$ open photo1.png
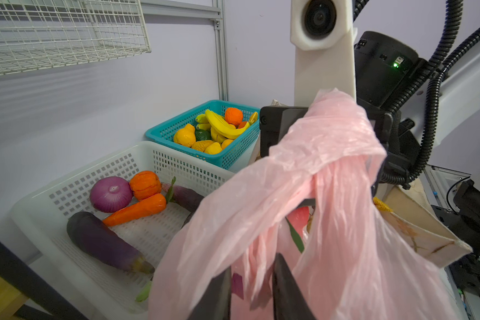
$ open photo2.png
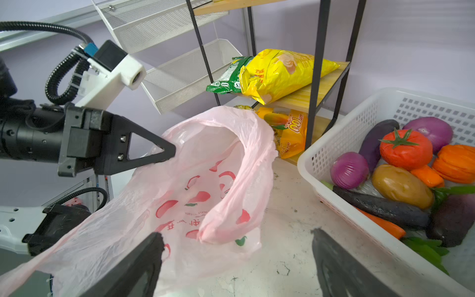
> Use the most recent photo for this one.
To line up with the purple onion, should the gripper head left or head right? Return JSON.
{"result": "right"}
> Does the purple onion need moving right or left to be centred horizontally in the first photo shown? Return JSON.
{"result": "right"}
